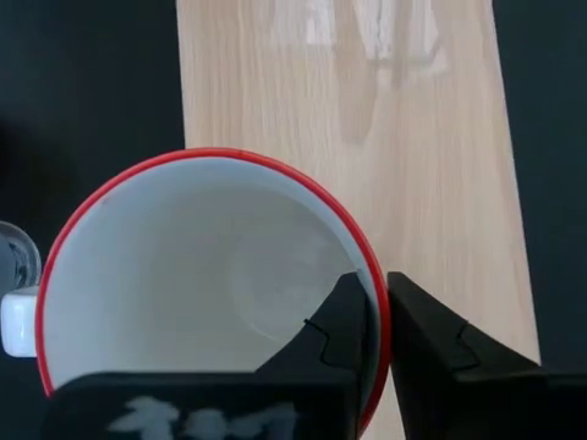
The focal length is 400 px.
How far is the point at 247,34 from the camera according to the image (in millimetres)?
250

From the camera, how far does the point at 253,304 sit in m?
0.146

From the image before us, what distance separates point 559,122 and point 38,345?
1.087ft

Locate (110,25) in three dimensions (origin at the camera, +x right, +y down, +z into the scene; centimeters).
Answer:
(-13.0, -13.9, 29.6)

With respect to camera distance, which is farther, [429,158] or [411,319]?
[429,158]

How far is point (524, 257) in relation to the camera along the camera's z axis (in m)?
0.233

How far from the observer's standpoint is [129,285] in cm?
12.6

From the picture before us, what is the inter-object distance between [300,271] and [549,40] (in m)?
0.285

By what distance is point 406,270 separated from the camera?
0.235 metres

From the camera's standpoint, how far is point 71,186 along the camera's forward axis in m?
0.287

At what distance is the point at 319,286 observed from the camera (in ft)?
0.459

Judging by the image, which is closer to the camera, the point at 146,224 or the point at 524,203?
the point at 146,224

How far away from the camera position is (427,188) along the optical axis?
0.240m

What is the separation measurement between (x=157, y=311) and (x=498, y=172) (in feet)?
0.692

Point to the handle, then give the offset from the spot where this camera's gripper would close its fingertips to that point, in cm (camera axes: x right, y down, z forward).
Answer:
(15,324), offset (-10.2, 1.1, 1.5)

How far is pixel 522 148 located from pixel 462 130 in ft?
0.234

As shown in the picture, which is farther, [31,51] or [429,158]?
[31,51]

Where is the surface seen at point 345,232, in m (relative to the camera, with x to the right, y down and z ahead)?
(0.013, 0.003, 0.094)
